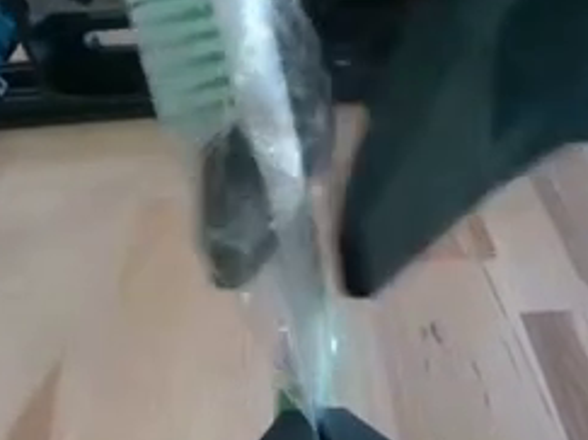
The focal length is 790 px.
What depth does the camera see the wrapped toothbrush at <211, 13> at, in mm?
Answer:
98 millimetres
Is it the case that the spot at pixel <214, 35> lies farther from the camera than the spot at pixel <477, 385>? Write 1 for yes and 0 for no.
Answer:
0
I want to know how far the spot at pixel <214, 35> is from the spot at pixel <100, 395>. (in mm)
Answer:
231 millimetres
